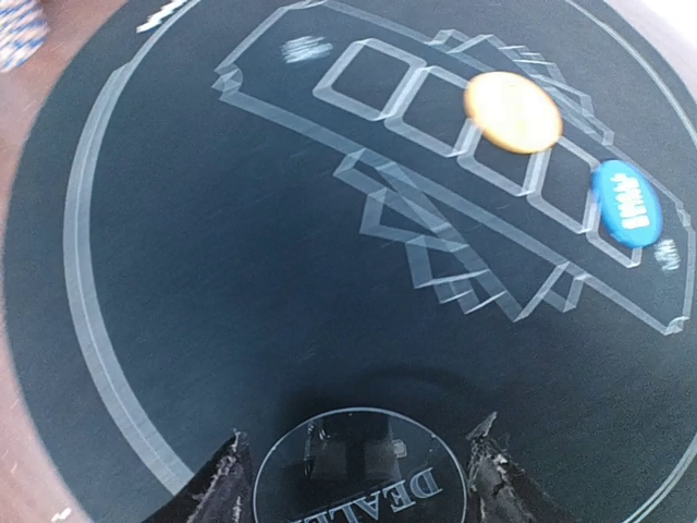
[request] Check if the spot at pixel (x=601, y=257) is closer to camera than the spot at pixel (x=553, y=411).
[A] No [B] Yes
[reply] [A] No
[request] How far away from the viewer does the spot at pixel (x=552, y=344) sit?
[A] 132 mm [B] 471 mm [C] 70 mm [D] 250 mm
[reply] [A] 132 mm
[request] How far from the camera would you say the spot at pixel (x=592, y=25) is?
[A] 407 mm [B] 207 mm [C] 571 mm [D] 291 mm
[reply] [B] 207 mm
